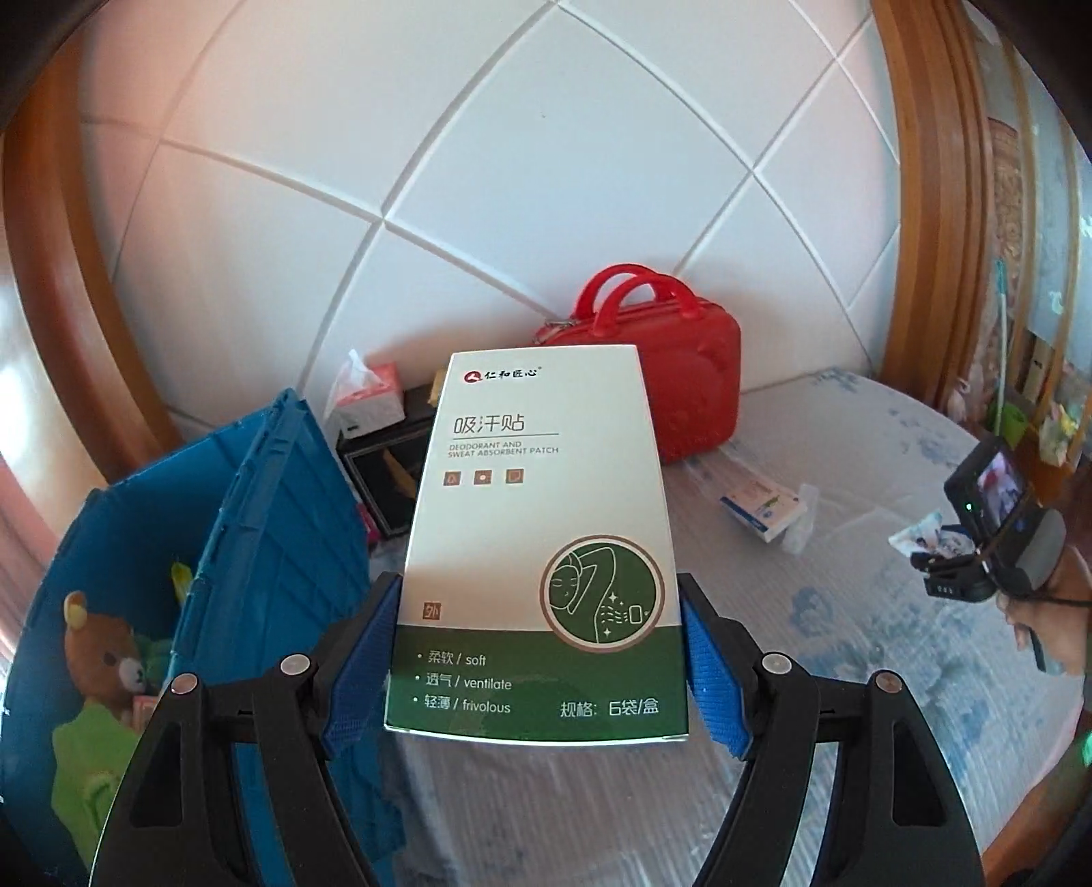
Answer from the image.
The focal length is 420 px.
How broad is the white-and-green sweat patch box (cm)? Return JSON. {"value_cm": 7.6}
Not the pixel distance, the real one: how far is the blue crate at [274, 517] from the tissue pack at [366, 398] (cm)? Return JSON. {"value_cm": 25.6}
